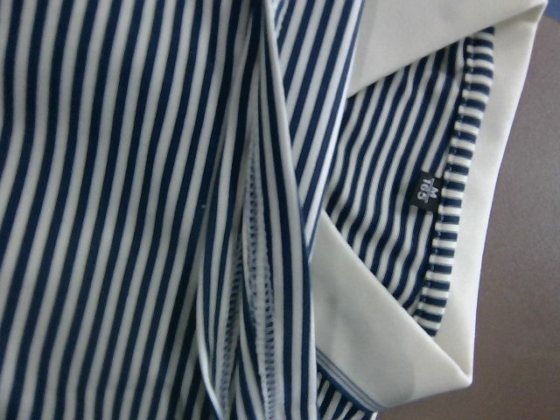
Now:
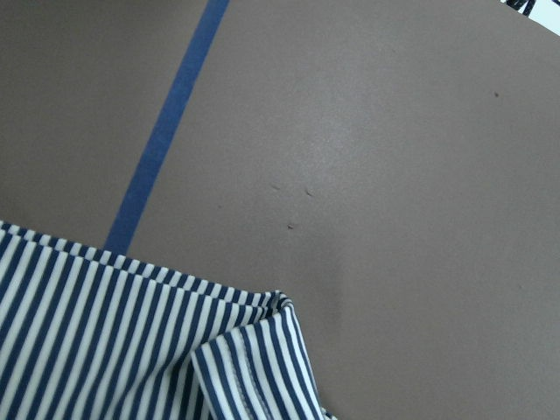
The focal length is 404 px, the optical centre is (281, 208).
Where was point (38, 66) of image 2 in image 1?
out of view
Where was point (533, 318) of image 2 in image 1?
out of view
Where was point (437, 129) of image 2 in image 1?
out of view
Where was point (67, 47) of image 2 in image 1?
out of view
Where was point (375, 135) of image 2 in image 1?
out of view
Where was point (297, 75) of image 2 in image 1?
out of view
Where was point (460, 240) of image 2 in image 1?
out of view
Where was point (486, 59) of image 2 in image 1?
out of view
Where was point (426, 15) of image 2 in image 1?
out of view
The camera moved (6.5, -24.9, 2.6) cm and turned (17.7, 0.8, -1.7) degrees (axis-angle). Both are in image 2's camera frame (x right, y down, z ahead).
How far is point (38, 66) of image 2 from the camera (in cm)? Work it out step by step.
Match in image 1: out of view, so can't triangulate
Depth: about 18.0 cm
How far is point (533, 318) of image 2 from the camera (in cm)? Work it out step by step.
Match in image 1: out of view, so can't triangulate
Depth: about 24.4 cm
